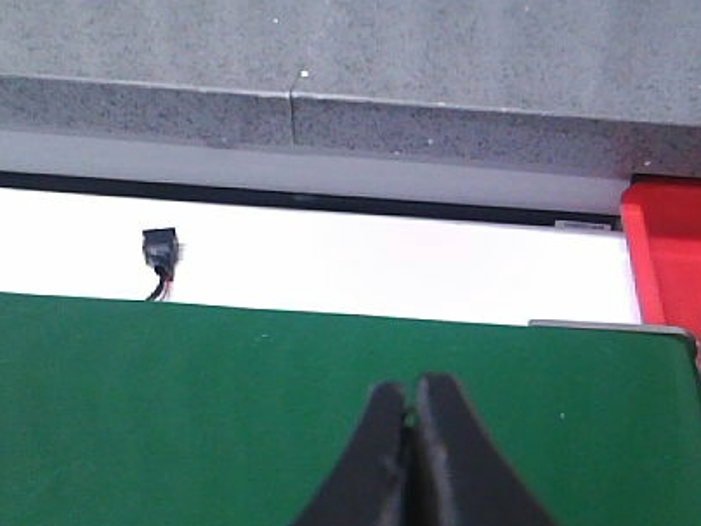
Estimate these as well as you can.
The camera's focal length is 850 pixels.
farther from lens, the spot at column 288, row 165 or the spot at column 464, row 325 = the spot at column 288, row 165
the spot at column 288, row 165–the spot at column 224, row 394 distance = 0.245 m
3D dist the spot at column 229, row 512 to the spot at column 694, row 408 = 0.200 m
